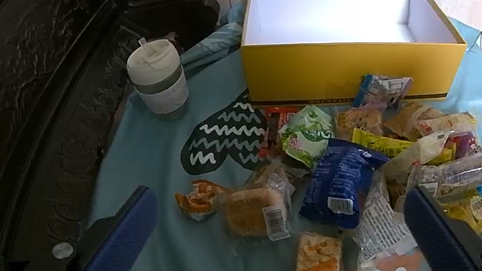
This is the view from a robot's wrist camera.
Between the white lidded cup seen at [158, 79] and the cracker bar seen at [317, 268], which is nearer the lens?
The cracker bar
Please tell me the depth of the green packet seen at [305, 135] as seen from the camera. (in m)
0.393 metres
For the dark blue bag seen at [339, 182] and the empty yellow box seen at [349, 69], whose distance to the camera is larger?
The empty yellow box
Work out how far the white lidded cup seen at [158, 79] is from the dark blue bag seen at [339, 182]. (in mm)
277 millimetres
